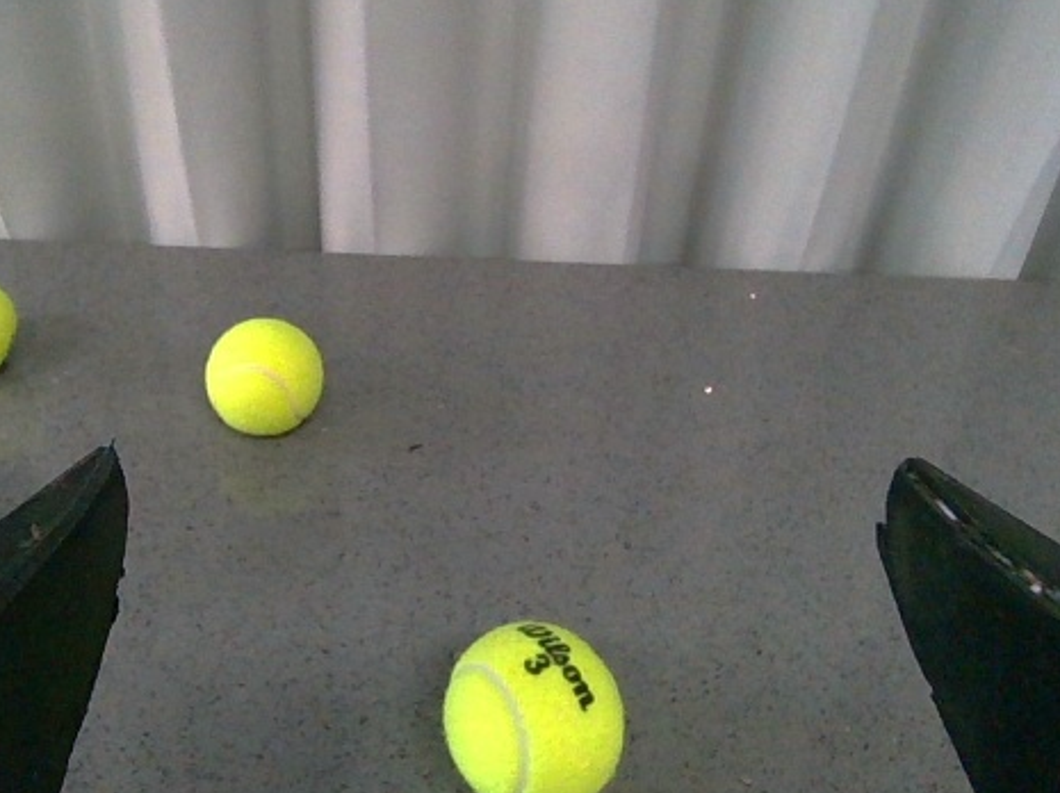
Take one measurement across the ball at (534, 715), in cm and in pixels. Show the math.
Real size ≈ 6.7 cm
Endpoints: (443, 715), (625, 715)
Size in pixels = 625 - 443 = 182 px
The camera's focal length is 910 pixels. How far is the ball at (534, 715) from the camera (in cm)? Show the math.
Depth = focal length × real size / size in pixels = 910 × 6.7 / 182 = 33.5 cm
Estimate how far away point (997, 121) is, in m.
0.66
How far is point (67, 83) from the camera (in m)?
0.71
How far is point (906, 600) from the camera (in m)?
0.10
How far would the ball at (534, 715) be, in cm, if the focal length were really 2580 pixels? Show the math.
Depth = focal length × real size / size in pixels = 2580 × 6.7 / 182 = 95.0 cm
